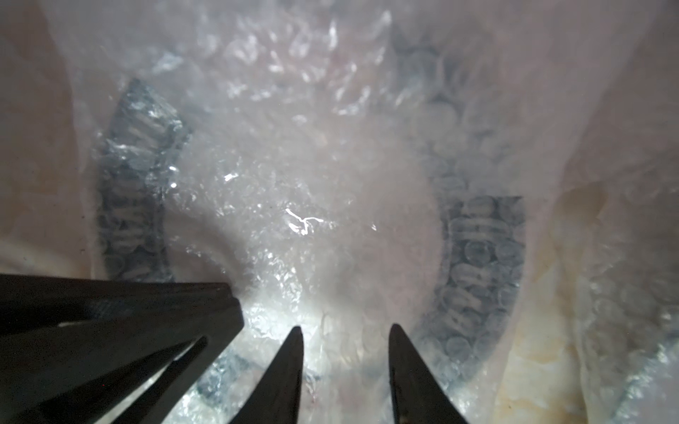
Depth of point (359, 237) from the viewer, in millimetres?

Depth: 114 mm.

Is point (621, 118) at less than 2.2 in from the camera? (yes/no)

no

